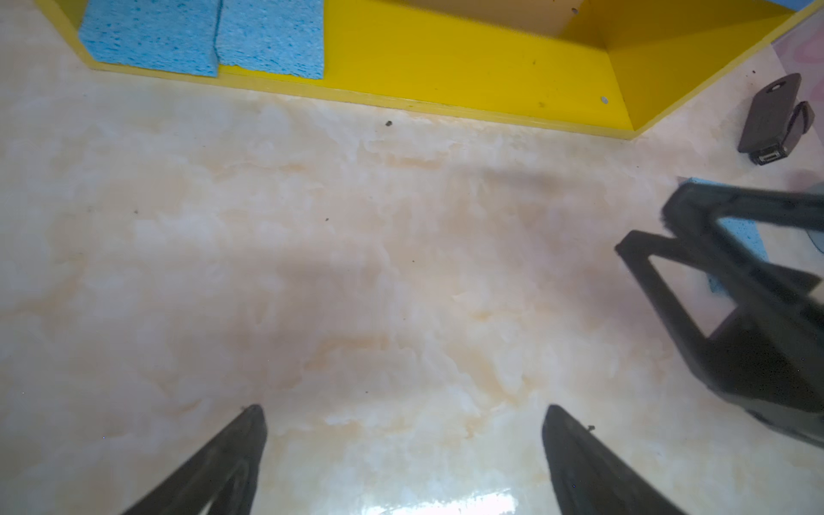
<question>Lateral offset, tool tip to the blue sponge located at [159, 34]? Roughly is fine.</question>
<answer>16 centimeters to the left, approximately.</answer>
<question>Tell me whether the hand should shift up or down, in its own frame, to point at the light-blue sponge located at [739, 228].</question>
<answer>Move the gripper up.</answer>
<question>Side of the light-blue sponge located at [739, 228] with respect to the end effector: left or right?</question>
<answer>For the light-blue sponge located at [739, 228], it's right.</answer>
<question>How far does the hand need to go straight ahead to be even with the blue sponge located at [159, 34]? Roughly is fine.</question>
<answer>Around 18 centimeters forward.</answer>
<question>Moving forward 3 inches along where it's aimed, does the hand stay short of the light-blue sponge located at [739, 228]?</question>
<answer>no</answer>
